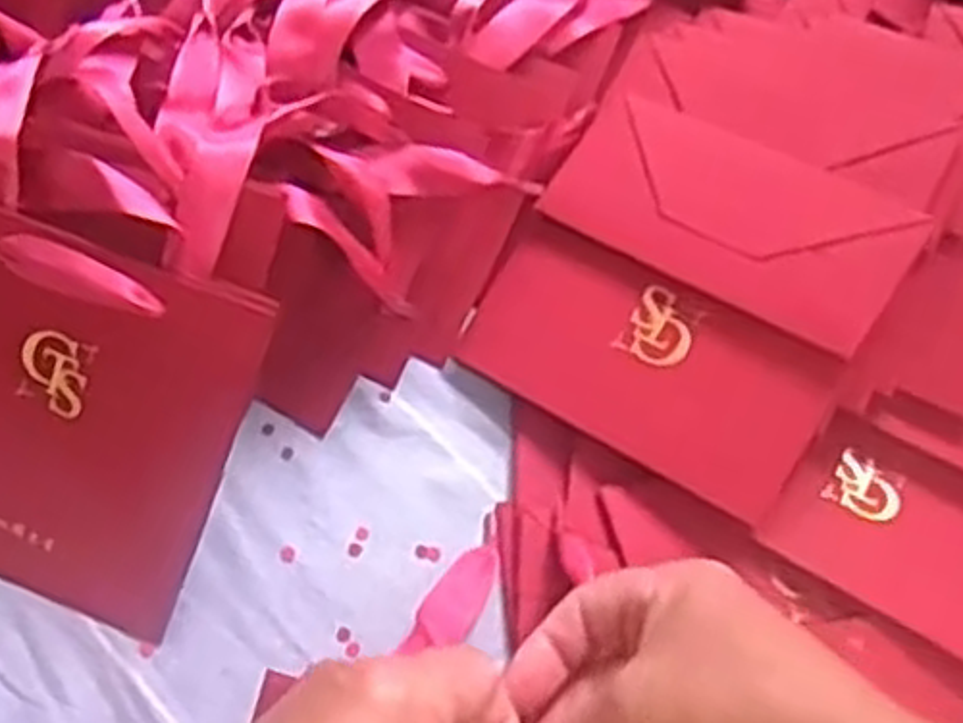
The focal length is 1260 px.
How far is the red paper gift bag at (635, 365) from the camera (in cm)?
51.3
